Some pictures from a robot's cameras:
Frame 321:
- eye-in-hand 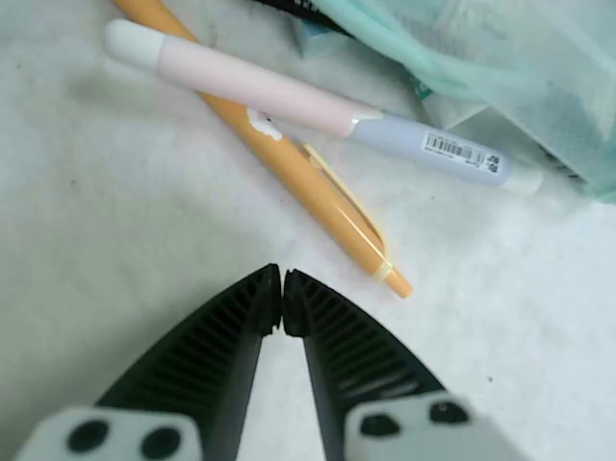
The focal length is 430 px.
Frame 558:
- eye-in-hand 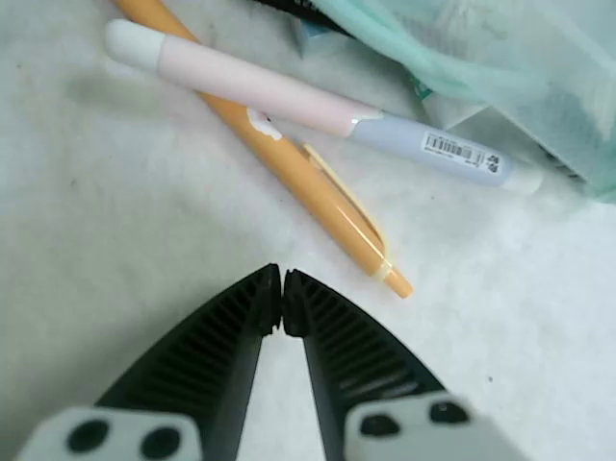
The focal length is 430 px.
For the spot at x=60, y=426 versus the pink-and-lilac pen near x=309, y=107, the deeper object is the pink-and-lilac pen near x=309, y=107.
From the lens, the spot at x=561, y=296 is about 14.8 cm away.
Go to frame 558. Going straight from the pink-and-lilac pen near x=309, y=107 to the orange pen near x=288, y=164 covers 1.7 cm.
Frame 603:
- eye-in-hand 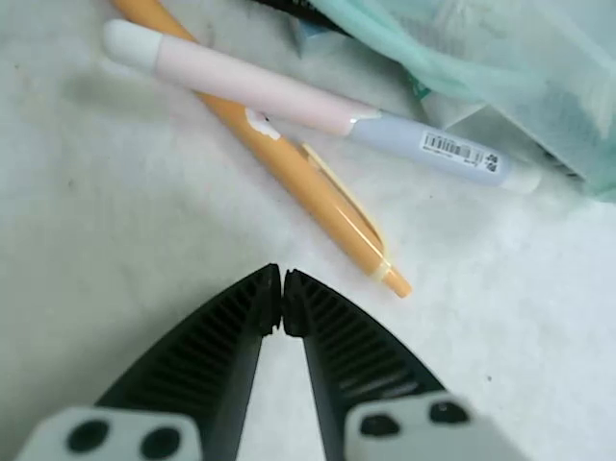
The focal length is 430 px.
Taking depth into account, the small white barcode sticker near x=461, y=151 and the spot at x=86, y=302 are 12.0 cm apart.
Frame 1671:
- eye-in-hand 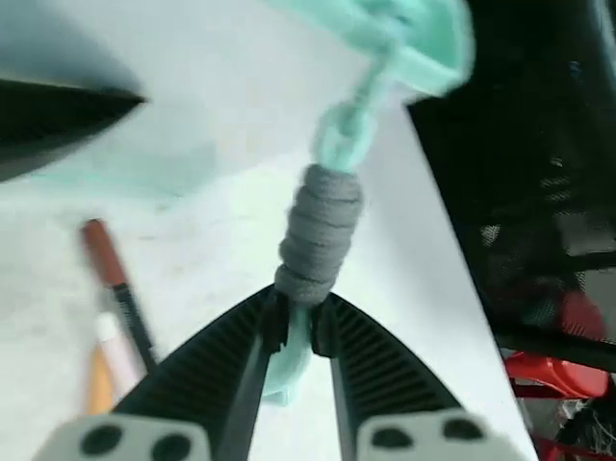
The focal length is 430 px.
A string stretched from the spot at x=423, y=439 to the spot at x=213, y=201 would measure 24.4 cm.
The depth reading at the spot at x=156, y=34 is 29.3 cm.
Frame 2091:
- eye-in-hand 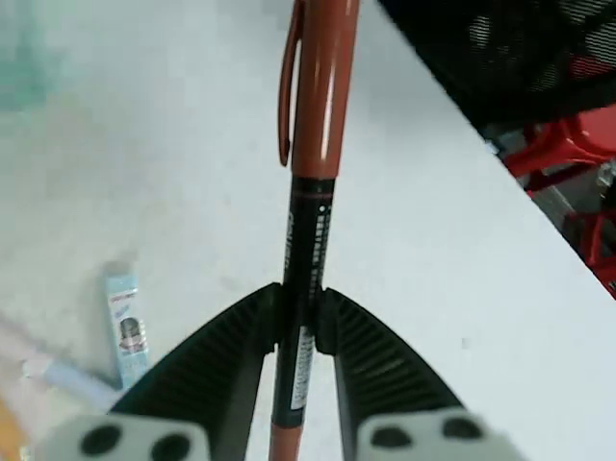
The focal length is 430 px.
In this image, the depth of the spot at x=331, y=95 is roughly 10.5 cm.
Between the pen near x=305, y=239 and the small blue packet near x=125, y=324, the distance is 15.2 cm.
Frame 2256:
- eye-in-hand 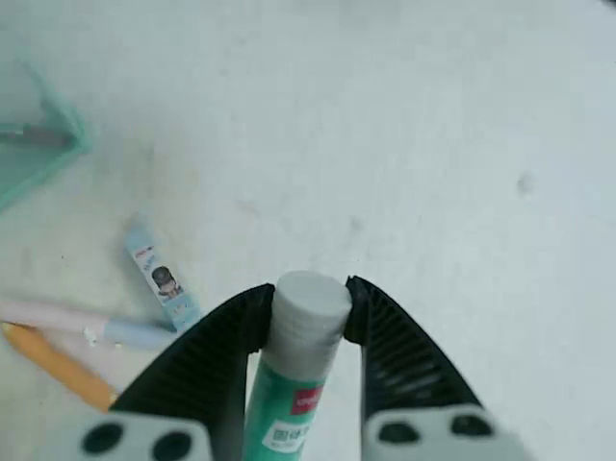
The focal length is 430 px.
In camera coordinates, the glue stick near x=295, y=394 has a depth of 12.8 cm.
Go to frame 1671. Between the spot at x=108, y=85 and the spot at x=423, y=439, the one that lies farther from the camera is the spot at x=108, y=85.
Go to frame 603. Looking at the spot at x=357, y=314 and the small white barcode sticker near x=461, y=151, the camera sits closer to the spot at x=357, y=314.
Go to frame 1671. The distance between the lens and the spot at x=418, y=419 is 7.9 cm.
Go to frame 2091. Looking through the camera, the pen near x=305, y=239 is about 12.2 cm away.
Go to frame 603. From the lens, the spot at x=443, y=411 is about 7.9 cm away.
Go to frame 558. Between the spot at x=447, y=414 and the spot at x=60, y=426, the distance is 6.7 cm.
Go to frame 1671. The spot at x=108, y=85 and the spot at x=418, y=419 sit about 26.9 cm from each other.
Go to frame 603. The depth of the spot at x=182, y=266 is 13.0 cm.
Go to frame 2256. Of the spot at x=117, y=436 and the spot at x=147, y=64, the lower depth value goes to the spot at x=117, y=436.
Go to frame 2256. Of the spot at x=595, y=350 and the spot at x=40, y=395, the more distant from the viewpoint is the spot at x=595, y=350.
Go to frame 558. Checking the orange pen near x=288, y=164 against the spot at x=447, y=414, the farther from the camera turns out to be the orange pen near x=288, y=164.
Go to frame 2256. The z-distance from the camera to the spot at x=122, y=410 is 8.0 cm.
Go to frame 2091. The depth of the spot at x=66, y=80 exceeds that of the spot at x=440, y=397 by 14.5 cm.
